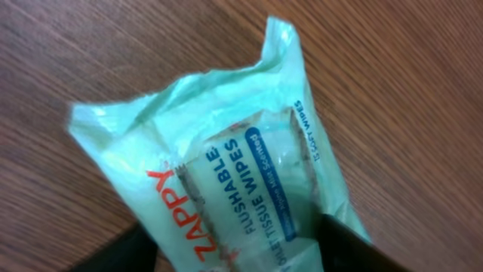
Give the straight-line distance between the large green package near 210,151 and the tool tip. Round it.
0.04 metres
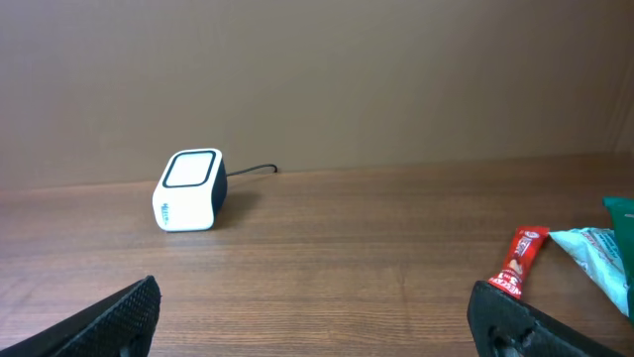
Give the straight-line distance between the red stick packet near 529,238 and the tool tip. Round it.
0.37 metres
